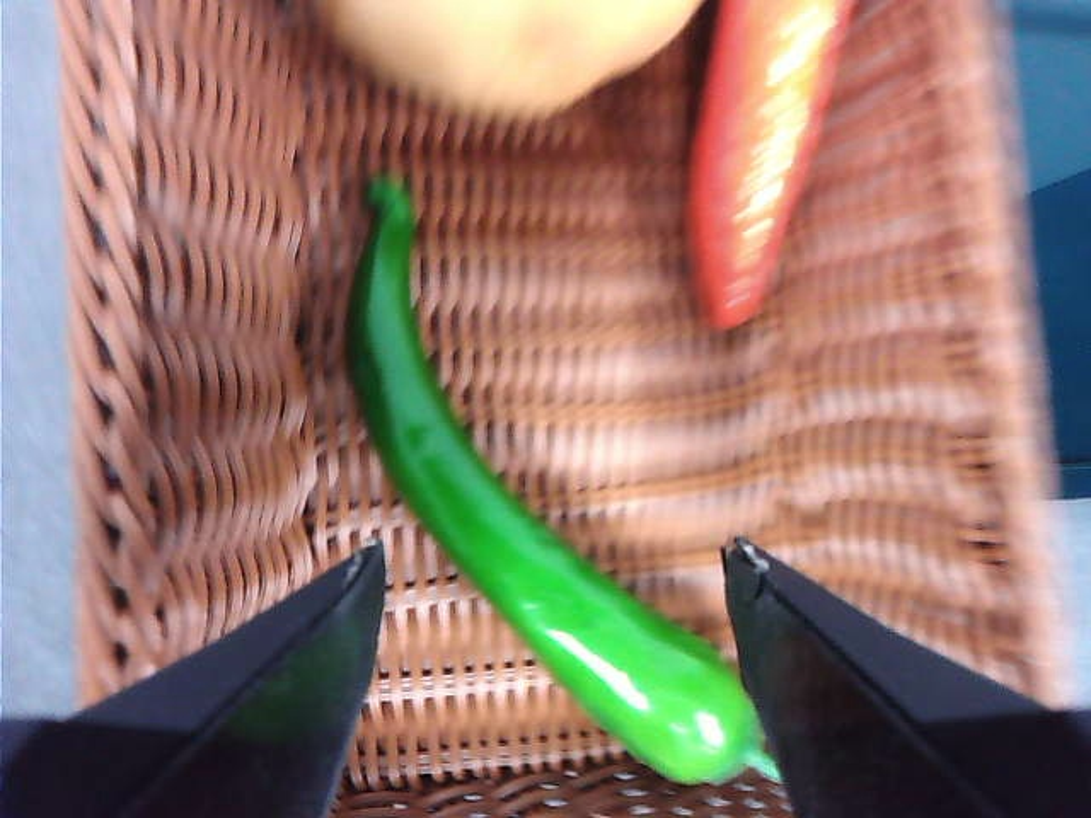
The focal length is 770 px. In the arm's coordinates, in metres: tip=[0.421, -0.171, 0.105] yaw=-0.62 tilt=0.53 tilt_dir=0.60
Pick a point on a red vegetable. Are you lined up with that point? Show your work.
Red vegetable: at (764, 145)
Going straight down, the gripper lands at: (518, 553)
Gap right in the picture: about 0.061 m
Gap up in the picture: about 0.102 m
Picture right, in the arm's axes = (cos(yaw), sin(yaw)) = (cos(-0.62), sin(-0.62)) = (0.814, -0.581)
Picture up, in the arm's axes = (-sin(yaw), cos(yaw)) = (0.581, 0.814)
Move = gap right * picture right + gap up * picture up = 0.061 * (0.814, -0.581) + 0.102 * (0.581, 0.814) = (0.109, 0.048) m
Goal = tip + move = (0.421, -0.171) + (0.109, 0.048) = (0.530, -0.123) m
Length of the move = sqrt(0.109^2 + 0.048^2) = 0.119 m
Lined up (within 0.02 m)? 0.119 >= 0.02, so no
